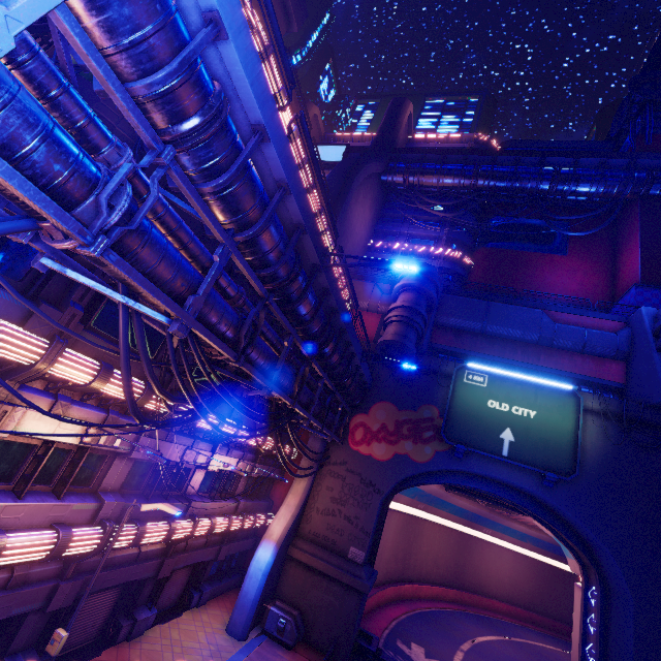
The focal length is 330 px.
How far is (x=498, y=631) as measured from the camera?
35.5 meters

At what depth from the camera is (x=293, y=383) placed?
46.1ft

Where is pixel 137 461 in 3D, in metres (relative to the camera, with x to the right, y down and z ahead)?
(-7.68, 5.21, 13.17)

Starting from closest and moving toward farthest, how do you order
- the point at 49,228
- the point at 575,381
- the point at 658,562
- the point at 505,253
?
the point at 49,228 → the point at 658,562 → the point at 575,381 → the point at 505,253

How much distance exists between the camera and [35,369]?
812 centimetres

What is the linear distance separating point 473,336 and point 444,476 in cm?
1108

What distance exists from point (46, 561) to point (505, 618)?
174 ft

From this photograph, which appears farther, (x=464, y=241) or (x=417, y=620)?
(x=464, y=241)

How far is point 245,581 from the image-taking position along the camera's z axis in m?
17.6

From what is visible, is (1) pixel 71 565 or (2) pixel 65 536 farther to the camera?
(1) pixel 71 565

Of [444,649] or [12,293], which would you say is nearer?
[12,293]

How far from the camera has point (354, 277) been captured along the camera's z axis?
3209cm

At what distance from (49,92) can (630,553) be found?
2847 cm

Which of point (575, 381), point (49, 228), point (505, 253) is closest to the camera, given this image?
point (49, 228)

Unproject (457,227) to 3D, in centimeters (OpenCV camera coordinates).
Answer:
(1627, -1321, 4250)

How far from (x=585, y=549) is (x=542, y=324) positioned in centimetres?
1480

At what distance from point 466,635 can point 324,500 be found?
22.7 m

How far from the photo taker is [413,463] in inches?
860

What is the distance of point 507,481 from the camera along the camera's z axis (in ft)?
67.4

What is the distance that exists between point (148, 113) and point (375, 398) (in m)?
21.5

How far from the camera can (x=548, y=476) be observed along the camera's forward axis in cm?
1922

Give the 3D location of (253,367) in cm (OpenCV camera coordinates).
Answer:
(-262, 125, 1127)

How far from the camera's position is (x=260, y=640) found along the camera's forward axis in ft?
56.2
